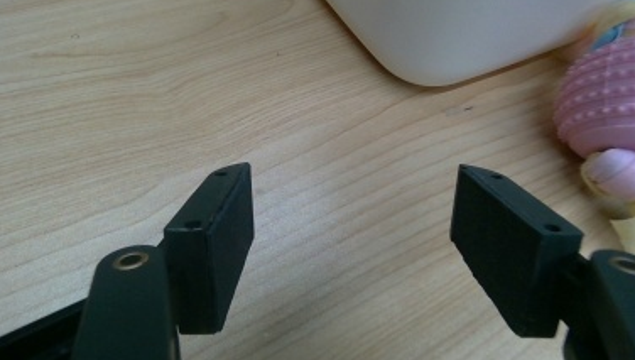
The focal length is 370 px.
[request] What is the depth value of the ball toy seen at (627, 107)? I need it in centimetres. Digits only.
[reply] 14.2
[request] Point (412, 161): more than 7 centimeters from the lens or not? Reply YES or NO.
[reply] YES
[request] Depth of point (4, 237) from the viewer? I need it in centimetres. Digits only.
[reply] 13.4
[request] Say whether point (164, 38) is located less than 12 centimeters from the camera that shot this. Reply YES or NO.
[reply] NO
